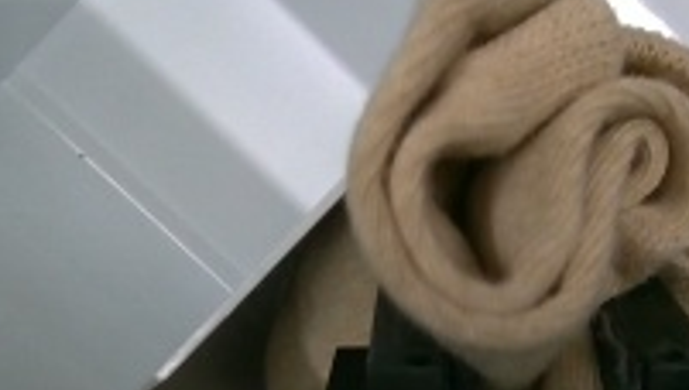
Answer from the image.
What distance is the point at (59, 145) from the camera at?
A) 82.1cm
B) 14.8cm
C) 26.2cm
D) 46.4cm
B) 14.8cm
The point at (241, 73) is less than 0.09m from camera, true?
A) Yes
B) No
B) No
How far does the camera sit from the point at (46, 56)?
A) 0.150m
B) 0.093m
A) 0.150m
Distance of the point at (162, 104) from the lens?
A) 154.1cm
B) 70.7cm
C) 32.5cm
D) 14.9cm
D) 14.9cm
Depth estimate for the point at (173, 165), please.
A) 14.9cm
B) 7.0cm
A) 14.9cm
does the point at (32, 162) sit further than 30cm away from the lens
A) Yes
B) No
B) No
